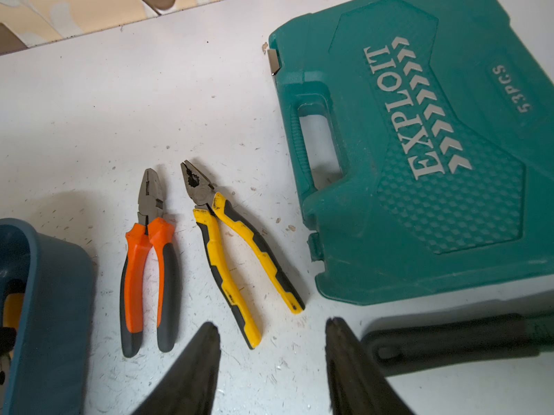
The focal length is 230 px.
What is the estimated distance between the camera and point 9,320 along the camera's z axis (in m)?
0.210

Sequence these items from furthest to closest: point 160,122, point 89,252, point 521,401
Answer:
1. point 160,122
2. point 89,252
3. point 521,401

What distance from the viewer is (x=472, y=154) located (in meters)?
0.160

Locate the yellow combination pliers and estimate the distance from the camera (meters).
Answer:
(198, 186), 0.230 meters

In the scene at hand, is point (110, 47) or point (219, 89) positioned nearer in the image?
point (219, 89)

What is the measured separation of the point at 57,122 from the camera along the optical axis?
12.55 inches

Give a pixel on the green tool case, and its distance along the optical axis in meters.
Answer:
[434,179], 0.159 meters

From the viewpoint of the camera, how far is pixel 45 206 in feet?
0.892

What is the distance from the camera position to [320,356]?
183 millimetres

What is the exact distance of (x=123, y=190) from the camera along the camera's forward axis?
0.262 m

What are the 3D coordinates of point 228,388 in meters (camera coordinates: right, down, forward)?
(-0.039, 0.134, 0.185)

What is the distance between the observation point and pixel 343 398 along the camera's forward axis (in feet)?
0.258

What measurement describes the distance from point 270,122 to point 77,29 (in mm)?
403

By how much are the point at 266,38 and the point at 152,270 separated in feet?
0.988

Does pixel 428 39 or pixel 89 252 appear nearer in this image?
pixel 428 39

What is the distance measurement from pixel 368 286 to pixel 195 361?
109mm

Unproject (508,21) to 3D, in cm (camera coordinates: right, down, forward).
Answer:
(18.0, -13.5, 18.6)

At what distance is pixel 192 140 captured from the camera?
270 millimetres

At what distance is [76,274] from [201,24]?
0.350 m

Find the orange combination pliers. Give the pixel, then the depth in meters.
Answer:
(135,283), 0.211 meters
